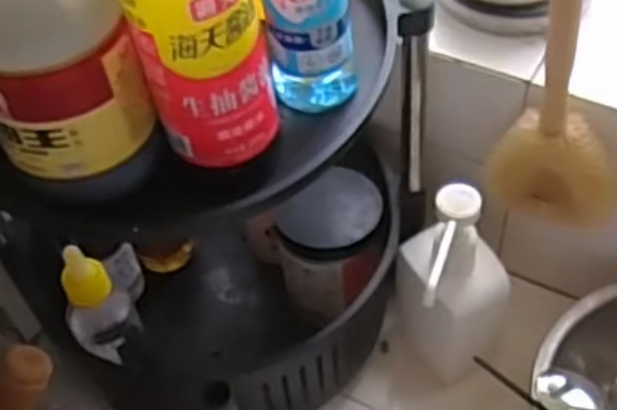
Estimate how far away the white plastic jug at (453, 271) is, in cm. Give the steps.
Endpoints: (434, 196), (488, 350)
True span ≈ 12.4 cm
Apparent span = √((488 − 434)² + (350 − 196)²) = 163 px
Focal length ≈ 860 px
Distance = focal length × true span / apparent span = 860 × 12.4 / 163 = 65.4 cm
